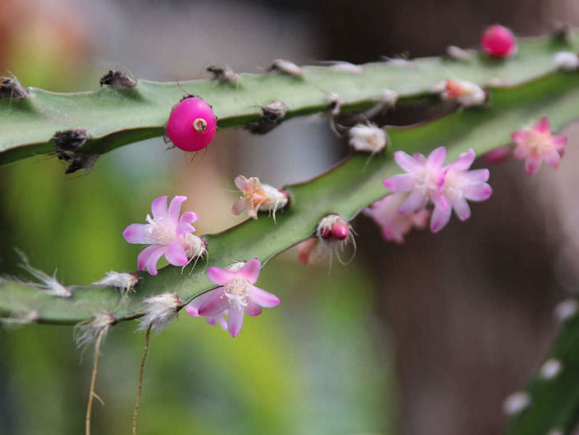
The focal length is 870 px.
**Question:** What is the distance between the camera and the thin hanging stem at x=141, y=379?
Options: 208 mm | 103 mm | 146 mm | 297 mm
**Answer:** 103 mm

**Question:** please estimate depth for the round pink fruit at x=191, y=124
Options: 171 mm | 107 mm | 67 mm | 272 mm
**Answer:** 107 mm

**Question:** Depth of the tuft of hair at x=44, y=279 from the viewer?
Options: 108 mm | 234 mm
**Answer:** 108 mm

**Question:** Give me the depth of the small flower cluster at x=429, y=192.
Options: 114 mm | 40 mm | 67 mm | 193 mm
**Answer:** 114 mm

**Question:** depth from camera for the pale pink flower at x=234, y=296
Options: 103 mm | 56 mm
**Answer:** 103 mm

